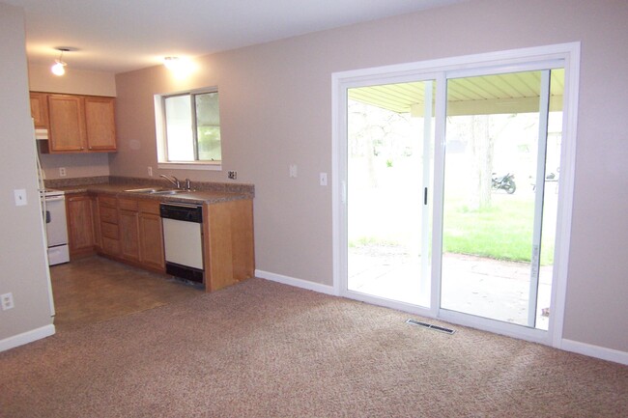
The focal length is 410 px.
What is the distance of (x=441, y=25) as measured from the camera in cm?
316

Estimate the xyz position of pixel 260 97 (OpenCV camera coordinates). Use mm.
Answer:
(-578, -1208, 4383)

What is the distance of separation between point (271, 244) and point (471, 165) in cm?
224

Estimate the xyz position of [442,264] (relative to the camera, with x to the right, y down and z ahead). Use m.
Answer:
(1.09, 0.48, 3.47)

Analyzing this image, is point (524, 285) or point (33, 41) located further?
point (33, 41)

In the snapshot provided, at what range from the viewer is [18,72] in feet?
9.88

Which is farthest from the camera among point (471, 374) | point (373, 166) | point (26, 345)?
point (373, 166)

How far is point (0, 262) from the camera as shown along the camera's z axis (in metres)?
3.00

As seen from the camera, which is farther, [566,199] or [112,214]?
[112,214]

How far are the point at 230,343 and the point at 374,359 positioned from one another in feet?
3.56

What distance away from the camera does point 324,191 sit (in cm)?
401

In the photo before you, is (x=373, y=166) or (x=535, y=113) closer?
(x=535, y=113)

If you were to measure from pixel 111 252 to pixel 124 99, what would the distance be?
222cm

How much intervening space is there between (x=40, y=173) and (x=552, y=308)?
4.14 m

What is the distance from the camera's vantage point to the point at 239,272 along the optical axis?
4.48 m

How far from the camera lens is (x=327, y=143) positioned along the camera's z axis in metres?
3.93

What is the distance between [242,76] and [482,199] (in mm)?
2831

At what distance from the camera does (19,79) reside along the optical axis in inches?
119

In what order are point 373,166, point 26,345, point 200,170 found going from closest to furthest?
point 26,345
point 373,166
point 200,170

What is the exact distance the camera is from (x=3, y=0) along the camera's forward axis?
293 cm

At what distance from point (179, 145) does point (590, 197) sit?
191 inches

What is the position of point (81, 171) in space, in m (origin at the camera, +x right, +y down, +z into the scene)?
(-3.45, -0.56, 6.04)

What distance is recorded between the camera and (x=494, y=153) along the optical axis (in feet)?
10.6
